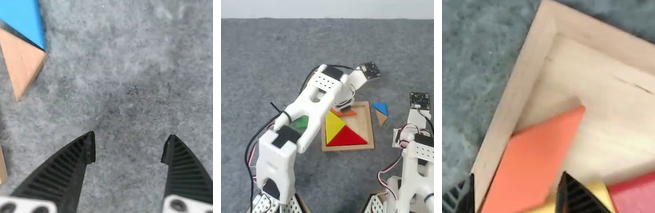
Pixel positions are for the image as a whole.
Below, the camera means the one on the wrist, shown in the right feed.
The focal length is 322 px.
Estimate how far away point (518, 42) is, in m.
0.137
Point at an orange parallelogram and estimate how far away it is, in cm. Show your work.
Pixel: (531, 164)
Edges: (503, 155), (555, 178)
Size in pixels = √((555 - 503)² + (178 - 155)²) = 57 px
True size ≈ 2.6 cm
Depth = focal length × true size / size in pixels = 322 × 2.6 / 57 = 14.7 cm
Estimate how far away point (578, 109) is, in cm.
13.8
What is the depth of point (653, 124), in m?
0.142
